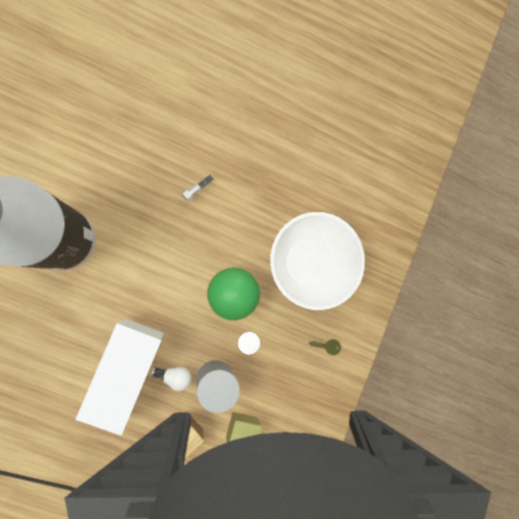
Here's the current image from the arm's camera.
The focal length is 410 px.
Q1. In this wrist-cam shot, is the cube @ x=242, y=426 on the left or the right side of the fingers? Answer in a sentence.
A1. The lateral correction needed for the cube @ x=242, y=426 is to the left.

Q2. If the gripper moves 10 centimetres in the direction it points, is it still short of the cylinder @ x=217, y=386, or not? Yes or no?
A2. yes

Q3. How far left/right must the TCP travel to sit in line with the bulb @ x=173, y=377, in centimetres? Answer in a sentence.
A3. The lateral offset of the bulb @ x=173, y=377 from the gripper fingertips is 8.4 centimetres left.

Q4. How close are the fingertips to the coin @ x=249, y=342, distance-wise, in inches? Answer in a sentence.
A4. Right now, the coin @ x=249, y=342 is 11.8 inches from the gripper tips.

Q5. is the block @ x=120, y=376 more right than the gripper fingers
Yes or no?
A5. no

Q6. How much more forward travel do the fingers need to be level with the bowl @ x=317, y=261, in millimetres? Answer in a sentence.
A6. Only counting the approach direction, the bowl @ x=317, y=261 is forward of the fingertip plane by 317 millimetres.

